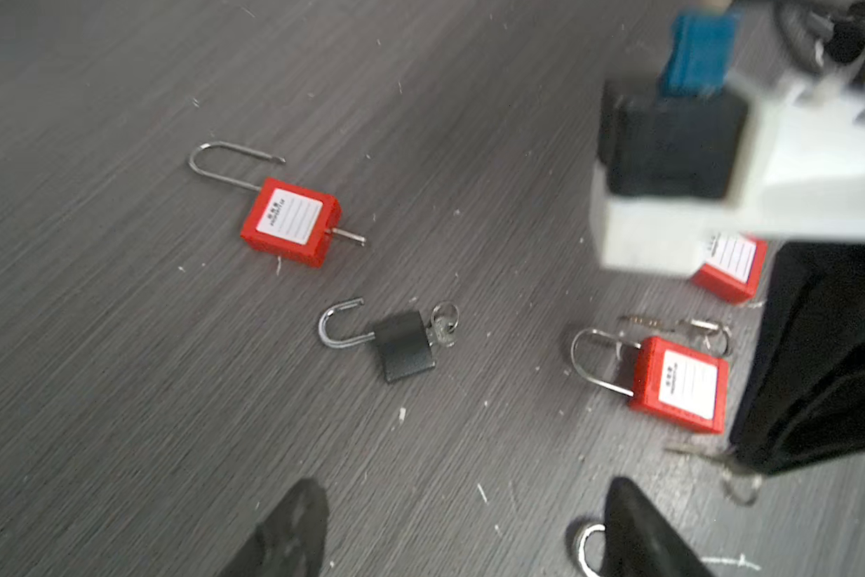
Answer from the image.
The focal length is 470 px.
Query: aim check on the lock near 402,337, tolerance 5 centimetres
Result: no
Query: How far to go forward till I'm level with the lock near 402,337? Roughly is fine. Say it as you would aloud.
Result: fifteen centimetres
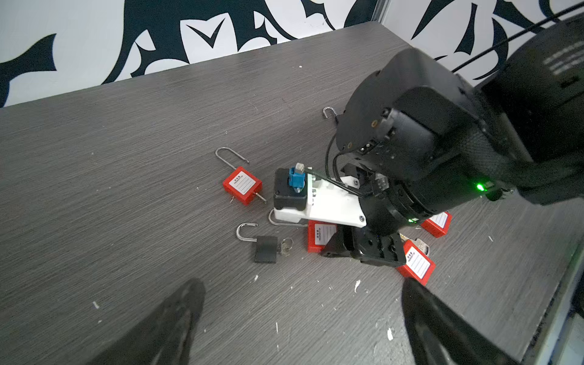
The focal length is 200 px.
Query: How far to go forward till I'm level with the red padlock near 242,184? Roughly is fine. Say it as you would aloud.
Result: twenty-one centimetres
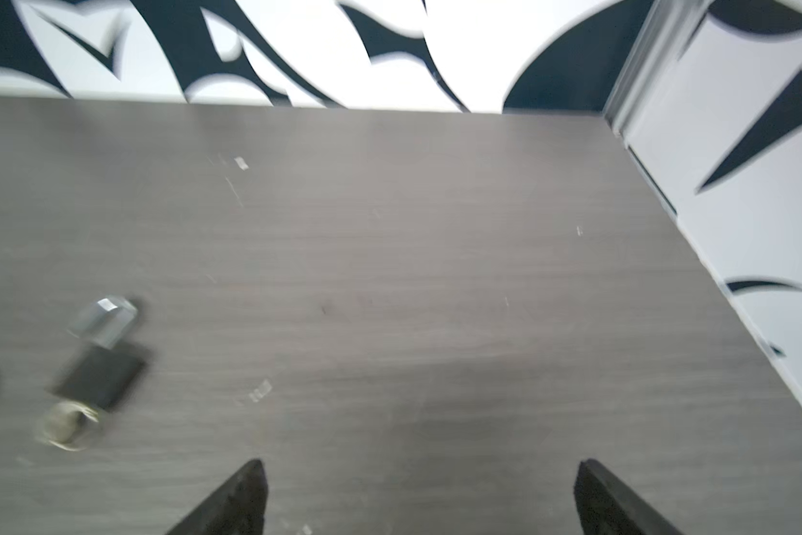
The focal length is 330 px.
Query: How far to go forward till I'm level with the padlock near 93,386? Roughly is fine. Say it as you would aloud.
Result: seven centimetres
